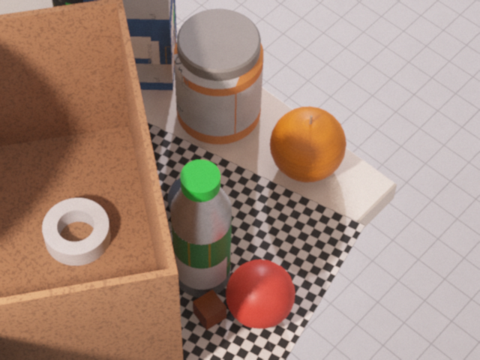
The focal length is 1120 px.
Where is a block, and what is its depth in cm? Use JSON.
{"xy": [209, 310], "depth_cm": 91.7}
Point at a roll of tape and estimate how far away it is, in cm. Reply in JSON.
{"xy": [69, 216], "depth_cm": 97.1}
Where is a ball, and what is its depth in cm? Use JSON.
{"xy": [260, 294], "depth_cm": 88.8}
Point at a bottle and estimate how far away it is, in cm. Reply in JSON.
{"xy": [202, 229], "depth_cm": 85.6}
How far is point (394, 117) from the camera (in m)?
2.176
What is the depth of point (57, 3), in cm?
108.7
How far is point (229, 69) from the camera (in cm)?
94.8
